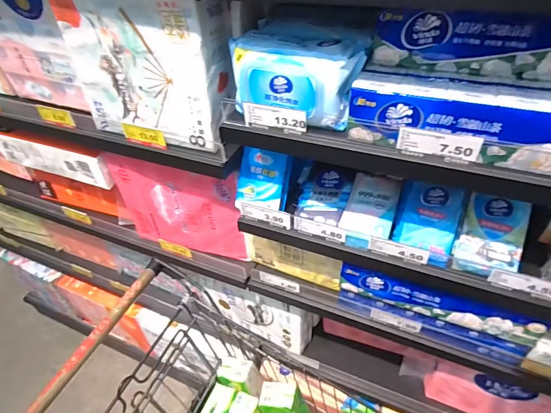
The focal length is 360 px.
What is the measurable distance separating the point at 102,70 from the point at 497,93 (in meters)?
0.58

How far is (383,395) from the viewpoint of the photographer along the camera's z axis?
93.2 cm

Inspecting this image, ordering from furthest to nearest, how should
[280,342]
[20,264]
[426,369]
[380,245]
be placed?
[20,264], [280,342], [426,369], [380,245]

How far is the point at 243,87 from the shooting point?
0.51 meters

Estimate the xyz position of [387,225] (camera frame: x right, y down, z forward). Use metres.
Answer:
(0.185, 0.031, 0.605)

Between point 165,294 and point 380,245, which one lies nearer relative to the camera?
point 380,245

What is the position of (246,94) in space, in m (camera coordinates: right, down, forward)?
(-0.043, -0.161, 0.516)

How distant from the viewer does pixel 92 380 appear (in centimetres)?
147.6

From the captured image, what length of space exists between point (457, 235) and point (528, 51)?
10.62 inches

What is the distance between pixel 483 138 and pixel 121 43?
0.52 m

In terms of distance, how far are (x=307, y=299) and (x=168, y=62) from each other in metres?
0.53

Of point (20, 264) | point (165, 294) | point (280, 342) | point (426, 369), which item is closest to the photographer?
point (426, 369)

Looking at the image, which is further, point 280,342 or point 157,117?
point 280,342

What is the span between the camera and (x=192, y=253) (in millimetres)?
859

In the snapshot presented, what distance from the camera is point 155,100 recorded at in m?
0.59

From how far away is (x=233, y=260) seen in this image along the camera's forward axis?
845 millimetres

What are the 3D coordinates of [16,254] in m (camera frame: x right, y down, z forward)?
(-1.062, 0.198, 1.463)

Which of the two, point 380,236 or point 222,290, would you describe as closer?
point 380,236

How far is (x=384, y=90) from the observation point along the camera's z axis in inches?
17.09

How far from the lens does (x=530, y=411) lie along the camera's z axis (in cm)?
81.1

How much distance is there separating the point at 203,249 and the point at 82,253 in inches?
25.60

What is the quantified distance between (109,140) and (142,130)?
0.11 m

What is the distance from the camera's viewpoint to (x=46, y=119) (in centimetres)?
72.7
